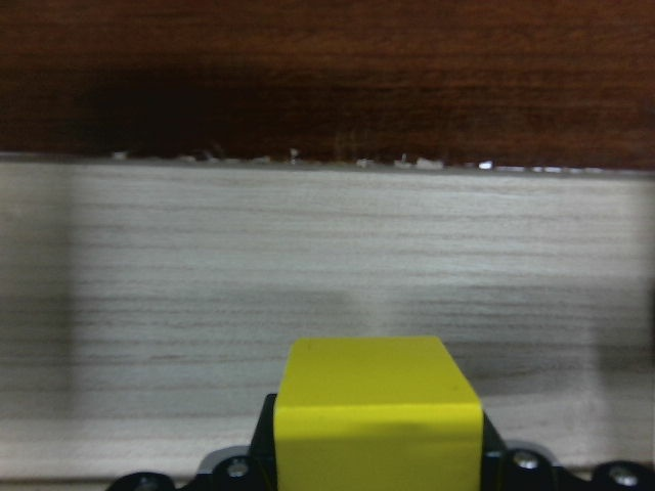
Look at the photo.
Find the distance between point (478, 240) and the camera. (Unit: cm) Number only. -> 20.8
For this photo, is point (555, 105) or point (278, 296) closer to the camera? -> point (555, 105)
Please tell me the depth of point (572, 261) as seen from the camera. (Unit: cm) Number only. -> 21.0
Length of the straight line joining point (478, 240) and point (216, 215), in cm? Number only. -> 11.5
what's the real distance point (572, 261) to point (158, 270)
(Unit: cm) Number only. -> 18.1
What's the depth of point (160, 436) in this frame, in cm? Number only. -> 20.4
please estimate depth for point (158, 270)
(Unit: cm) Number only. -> 20.3
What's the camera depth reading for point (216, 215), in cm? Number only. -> 20.4
